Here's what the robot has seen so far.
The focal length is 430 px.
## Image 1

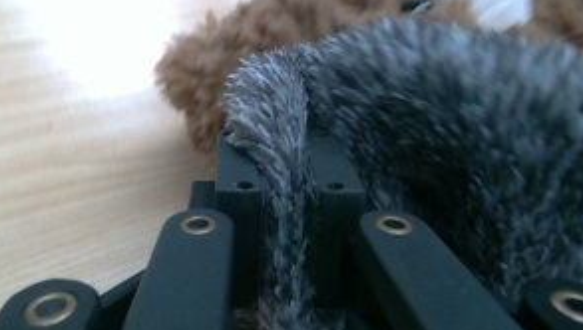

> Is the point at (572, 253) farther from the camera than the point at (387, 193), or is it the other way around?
For the point at (572, 253) versus the point at (387, 193), the deeper object is the point at (387, 193).
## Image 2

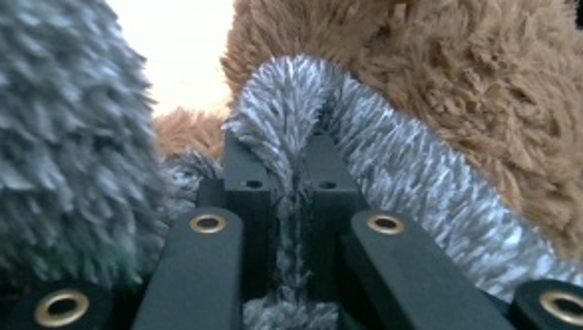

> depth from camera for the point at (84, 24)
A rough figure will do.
The camera is separated from the point at (84, 24) by 58 mm.
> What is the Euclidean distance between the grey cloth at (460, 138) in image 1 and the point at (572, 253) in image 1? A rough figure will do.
The direct distance between the grey cloth at (460, 138) in image 1 and the point at (572, 253) in image 1 works out to 33 mm.
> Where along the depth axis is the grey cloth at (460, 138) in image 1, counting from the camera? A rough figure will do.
The distance between the lens and the grey cloth at (460, 138) in image 1 is 103 mm.
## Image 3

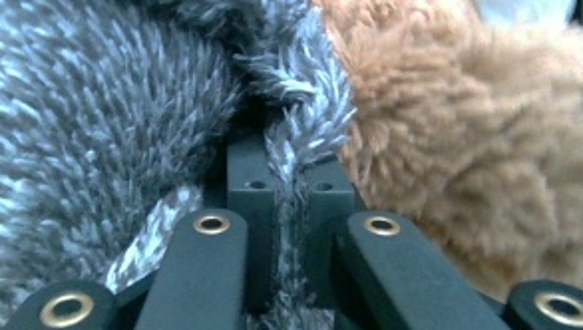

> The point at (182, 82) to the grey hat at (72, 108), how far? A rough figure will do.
The Euclidean distance from the point at (182, 82) to the grey hat at (72, 108) measures 23 mm.
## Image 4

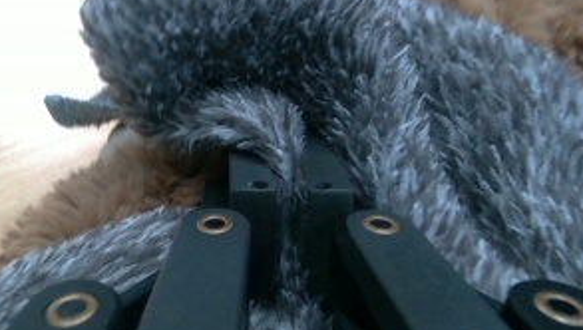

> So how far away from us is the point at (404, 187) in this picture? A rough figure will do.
The point at (404, 187) lies at roughly 98 mm from the camera.
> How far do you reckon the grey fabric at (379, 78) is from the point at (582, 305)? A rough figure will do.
A straight line from the grey fabric at (379, 78) to the point at (582, 305) would be 59 mm long.
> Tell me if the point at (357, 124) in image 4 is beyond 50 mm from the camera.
yep
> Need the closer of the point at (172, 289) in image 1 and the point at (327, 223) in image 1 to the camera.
When the point at (172, 289) in image 1 and the point at (327, 223) in image 1 are compared by distance to the camera, the closer is the point at (172, 289) in image 1.
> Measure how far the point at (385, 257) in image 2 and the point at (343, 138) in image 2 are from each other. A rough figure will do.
In the real scene, the point at (385, 257) in image 2 and the point at (343, 138) in image 2 are separated by 62 mm, point to point.
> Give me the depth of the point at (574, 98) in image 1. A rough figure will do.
The distance between the lens and the point at (574, 98) in image 1 is 98 mm.
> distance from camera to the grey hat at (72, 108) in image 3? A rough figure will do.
The scene depth at the grey hat at (72, 108) in image 3 is 83 mm.
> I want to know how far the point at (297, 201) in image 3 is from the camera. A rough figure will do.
The point at (297, 201) in image 3 has a depth from the camera of 87 mm.
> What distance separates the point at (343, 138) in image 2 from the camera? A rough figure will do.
The point at (343, 138) in image 2 appears at a camera distance of 126 mm.
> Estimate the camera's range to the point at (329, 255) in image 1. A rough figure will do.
In camera coordinates, the point at (329, 255) in image 1 has a depth of 85 mm.
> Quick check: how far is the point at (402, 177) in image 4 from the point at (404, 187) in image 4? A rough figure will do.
As the crow flies, the point at (402, 177) in image 4 to the point at (404, 187) in image 4 is 2 mm.
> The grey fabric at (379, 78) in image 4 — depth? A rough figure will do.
The camera is separated from the grey fabric at (379, 78) in image 4 by 103 mm.
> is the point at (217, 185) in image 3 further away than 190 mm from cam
nope
